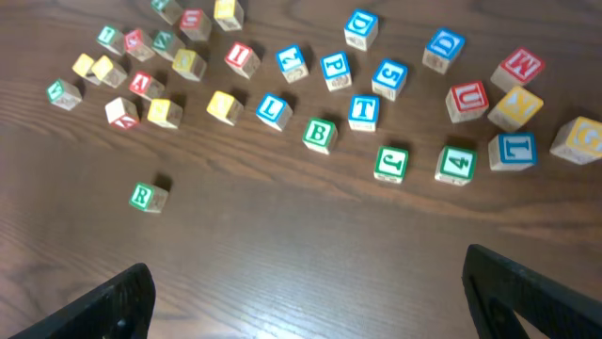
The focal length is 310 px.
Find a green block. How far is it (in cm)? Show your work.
Pixel: (141, 198)
Opposite edges: (137, 207), (147, 185)
Apparent size = √((147 - 137)² + (207 - 185)²) = 24 px
Actual size ≈ 3.1 cm
Depth = focal length · actual size / apparent size = 310 · 3.1 / 24 = 40.0 cm
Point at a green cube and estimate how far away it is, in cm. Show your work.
Pixel: (391, 159)
Opposite edges: (376, 161), (405, 167)
Apparent size = √((405 - 376)² + (167 - 161)²) = 30 px
Actual size ≈ 3.0 cm
Depth = focal length · actual size / apparent size = 310 · 3.0 / 30 = 31.0 cm
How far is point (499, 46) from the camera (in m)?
0.343
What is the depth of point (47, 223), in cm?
45.8
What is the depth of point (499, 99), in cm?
33.1
